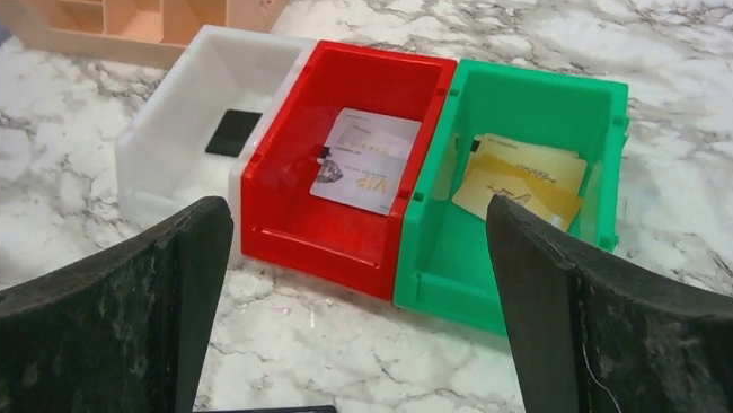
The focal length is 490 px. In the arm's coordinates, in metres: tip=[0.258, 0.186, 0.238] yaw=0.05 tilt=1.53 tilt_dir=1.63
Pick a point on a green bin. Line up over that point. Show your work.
Green bin: pixel (548, 108)
Where the gripper would land: (422, 377)
Error right in the picture ≈ 0.111 m
Error up in the picture ≈ 0.170 m
Picture right, in the arm's axes = (cos(yaw), sin(yaw)) = (cos(0.05), sin(0.05)) = (0.999, 0.050)
Picture up, in the arm's axes = (-sin(yaw), cos(yaw)) = (-0.050, 0.999)
Move = error right * picture right + error up * picture up = 0.111 * (0.999, 0.050) + 0.170 * (-0.050, 0.999) = (0.102, 0.175) m
Target = tip + move = (0.258, 0.186) + (0.102, 0.175) = (0.360, 0.361) m
Distance to move = sqrt(0.102^2 + 0.175^2) = 0.203 m
Lined up before the move (within 0.02 m)? 0.203 >= 0.02, so no
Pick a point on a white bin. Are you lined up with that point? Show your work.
White bin: pixel (236, 69)
Where the gripper would land: (422, 377)
Error right in the picture ≈ -0.158 m
Error up in the picture ≈ 0.270 m
Picture right, in the arm's axes = (cos(yaw), sin(yaw)) = (cos(0.05), sin(0.05)) = (0.999, 0.050)
Picture up, in the arm's axes = (-sin(yaw), cos(yaw)) = (-0.050, 0.999)
Move = error right * picture right + error up * picture up = -0.158 * (0.999, 0.050) + 0.270 * (-0.050, 0.999) = (-0.171, 0.262) m
Target = tip + move = (0.258, 0.186) + (-0.171, 0.262) = (0.087, 0.448) m
Distance to move = sqrt((-0.171)^2 + 0.262^2) = 0.313 m
Lined up (within 0.02 m)? 0.313 >= 0.02, so no
